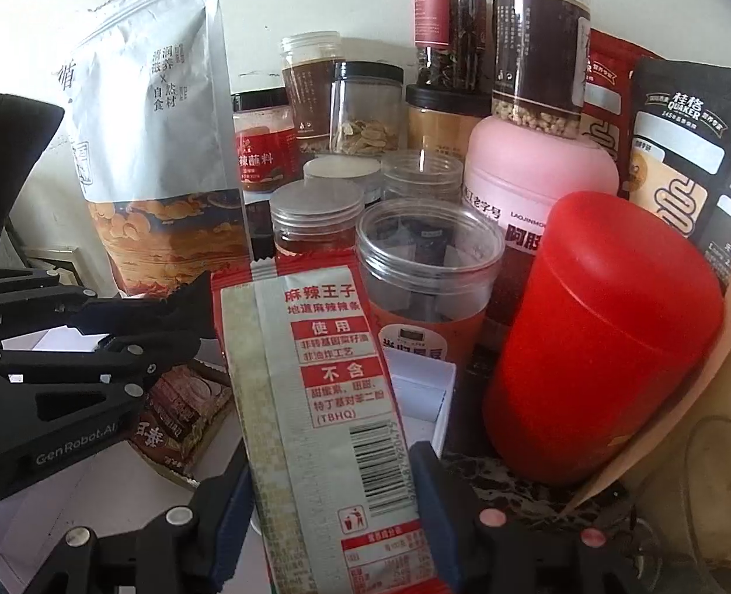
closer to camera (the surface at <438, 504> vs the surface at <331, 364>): The surface at <438, 504>
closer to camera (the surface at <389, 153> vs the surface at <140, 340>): The surface at <140, 340>
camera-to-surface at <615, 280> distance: 0.112 meters
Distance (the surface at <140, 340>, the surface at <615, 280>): 0.194 meters
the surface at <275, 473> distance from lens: 0.095 meters
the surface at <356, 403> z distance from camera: 0.110 meters
